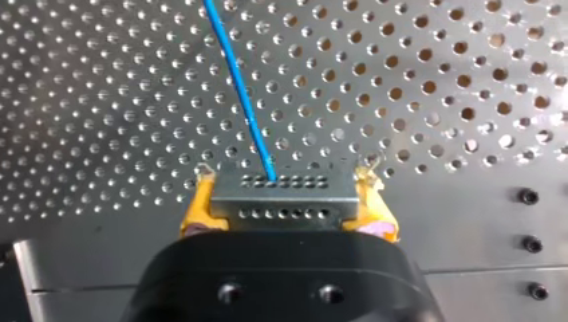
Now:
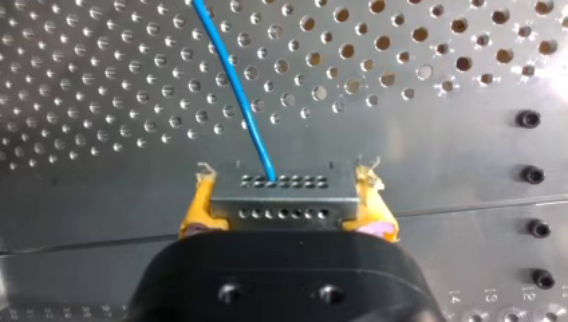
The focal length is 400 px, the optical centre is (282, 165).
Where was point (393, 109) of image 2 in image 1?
[406, 180]
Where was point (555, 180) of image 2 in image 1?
[554, 250]
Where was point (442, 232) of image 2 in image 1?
[450, 291]
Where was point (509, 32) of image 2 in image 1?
[511, 120]
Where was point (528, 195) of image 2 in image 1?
[527, 261]
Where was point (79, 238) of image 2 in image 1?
[114, 279]
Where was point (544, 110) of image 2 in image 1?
[542, 190]
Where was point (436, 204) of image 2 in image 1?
[444, 266]
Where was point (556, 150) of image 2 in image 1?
[553, 224]
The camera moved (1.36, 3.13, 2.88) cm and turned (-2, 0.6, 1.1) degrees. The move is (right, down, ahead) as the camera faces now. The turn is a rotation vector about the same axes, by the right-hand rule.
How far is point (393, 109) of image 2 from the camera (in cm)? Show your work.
In image 1: (406, 180)
Lens distortion: small
With the camera's turn undone = (406, 180) rotated by (2, -0.6, -1.1) degrees = (401, 164)
Shift in y = 164 − 109 = 55 px
Pixels from centre = 164 − 165 = -1 px
Depth = (focal length × move down − pixels from centre × move ahead) / shift = (400 × 3.13 − (-1) × 2.88) / 55 = (1252 − (-2.88)) / 55 = 1254.88 / 55 = 22.8 cm
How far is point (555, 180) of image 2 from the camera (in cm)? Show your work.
In image 1: (554, 250)
Lens distortion: small
With the camera's turn undone = (554, 250) rotated by (2, -0.6, -1.1) degrees = (548, 230)
Shift in y = 230 − 180 = 50 px
Pixels from centre = 230 − 165 = 65 px
Depth = (focal length × move down − pixels from centre × move ahead) / shift = (400 × 3.13 − 65 × 2.88) / 50 = (1252 − 187.2) / 50 = 1064.8 / 50 = 21.3 cm
